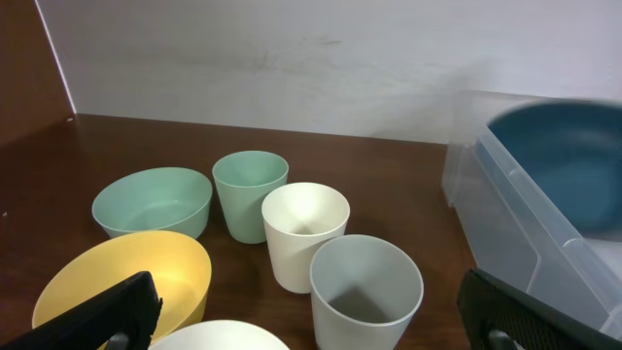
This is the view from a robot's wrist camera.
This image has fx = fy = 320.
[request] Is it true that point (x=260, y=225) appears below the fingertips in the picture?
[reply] no
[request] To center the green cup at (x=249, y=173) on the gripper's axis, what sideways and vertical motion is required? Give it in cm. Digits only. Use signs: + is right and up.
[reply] (-7.4, -8.9)
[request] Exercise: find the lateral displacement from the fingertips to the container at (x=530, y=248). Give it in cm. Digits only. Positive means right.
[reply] 15.2
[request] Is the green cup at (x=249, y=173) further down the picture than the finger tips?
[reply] no
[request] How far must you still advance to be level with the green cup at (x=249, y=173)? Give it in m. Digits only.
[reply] 0.264
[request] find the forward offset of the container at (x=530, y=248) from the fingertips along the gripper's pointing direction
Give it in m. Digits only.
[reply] 0.102
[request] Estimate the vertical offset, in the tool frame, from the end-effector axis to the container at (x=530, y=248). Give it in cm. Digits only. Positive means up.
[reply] -6.9
